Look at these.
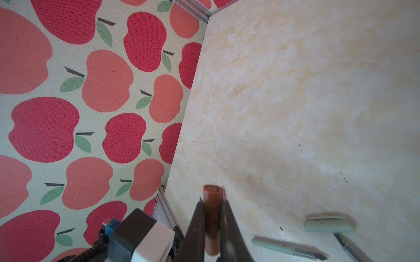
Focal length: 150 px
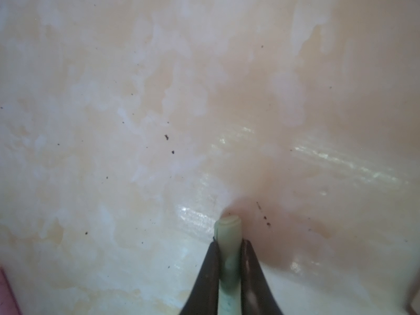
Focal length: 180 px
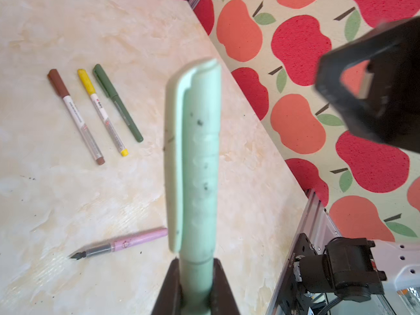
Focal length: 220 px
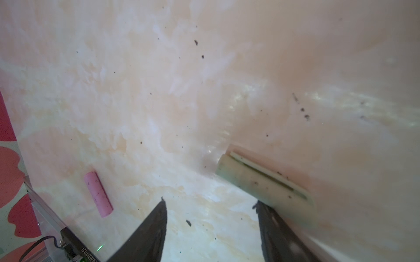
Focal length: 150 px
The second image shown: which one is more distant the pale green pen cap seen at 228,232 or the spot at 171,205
the spot at 171,205
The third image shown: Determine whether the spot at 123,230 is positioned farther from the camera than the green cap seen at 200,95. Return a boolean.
true
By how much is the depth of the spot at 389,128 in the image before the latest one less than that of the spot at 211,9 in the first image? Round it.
0.45 m
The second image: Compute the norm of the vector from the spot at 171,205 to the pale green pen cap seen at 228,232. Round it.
0.04 m
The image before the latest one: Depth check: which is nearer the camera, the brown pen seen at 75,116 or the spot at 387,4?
the brown pen seen at 75,116
